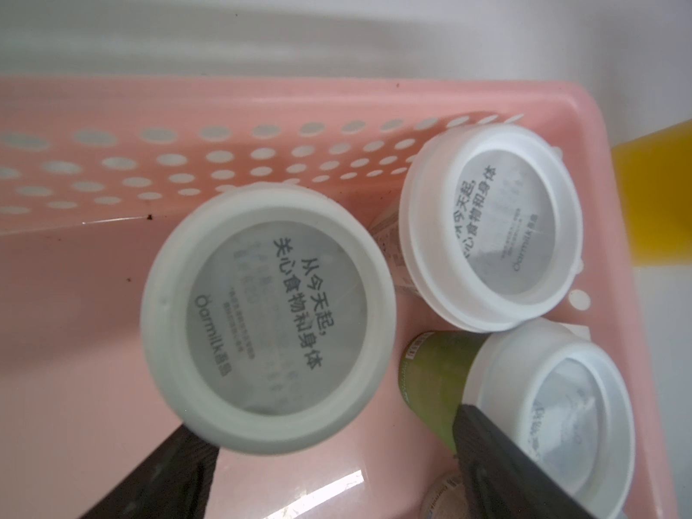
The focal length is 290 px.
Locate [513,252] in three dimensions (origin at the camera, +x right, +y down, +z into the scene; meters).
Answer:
(0.061, -0.002, 0.107)

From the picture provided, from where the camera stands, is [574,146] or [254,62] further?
[254,62]

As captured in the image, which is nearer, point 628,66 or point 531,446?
point 531,446

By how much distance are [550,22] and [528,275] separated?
0.242 metres

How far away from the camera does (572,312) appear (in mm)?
127

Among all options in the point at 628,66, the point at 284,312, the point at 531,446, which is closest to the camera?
the point at 284,312

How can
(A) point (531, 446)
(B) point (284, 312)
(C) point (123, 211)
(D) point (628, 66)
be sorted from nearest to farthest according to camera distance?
(B) point (284, 312)
(A) point (531, 446)
(C) point (123, 211)
(D) point (628, 66)

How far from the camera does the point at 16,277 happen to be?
0.117 metres

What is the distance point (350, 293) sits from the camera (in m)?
0.084

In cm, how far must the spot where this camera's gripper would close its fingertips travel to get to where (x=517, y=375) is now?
6.2

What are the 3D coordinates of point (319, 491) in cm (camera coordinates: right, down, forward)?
(-1.4, 11.3, 15.2)

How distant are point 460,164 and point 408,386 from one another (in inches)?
4.46

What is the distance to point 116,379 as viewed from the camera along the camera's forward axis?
0.126 meters

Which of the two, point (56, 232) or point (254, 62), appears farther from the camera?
point (254, 62)

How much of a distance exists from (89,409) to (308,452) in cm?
10.0

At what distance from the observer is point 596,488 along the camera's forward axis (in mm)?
110

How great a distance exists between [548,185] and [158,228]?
0.166 m

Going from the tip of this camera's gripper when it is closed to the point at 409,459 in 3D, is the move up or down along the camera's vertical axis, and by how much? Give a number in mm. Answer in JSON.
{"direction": "down", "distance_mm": 58}

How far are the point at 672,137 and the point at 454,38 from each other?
151mm

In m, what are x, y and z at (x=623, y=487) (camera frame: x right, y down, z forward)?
(0.101, 0.078, 0.110)

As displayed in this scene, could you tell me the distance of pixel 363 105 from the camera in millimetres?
89

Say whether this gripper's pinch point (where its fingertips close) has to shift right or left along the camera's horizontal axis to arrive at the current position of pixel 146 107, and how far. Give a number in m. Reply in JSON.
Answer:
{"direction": "left", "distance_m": 0.047}

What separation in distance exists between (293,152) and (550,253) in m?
0.102

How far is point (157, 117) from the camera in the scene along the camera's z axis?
7.4 centimetres

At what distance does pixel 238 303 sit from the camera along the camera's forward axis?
0.243ft

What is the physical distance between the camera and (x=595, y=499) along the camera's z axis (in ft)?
0.357

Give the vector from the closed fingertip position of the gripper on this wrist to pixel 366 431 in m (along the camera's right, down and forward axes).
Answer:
(0.013, 0.039, 0.066)
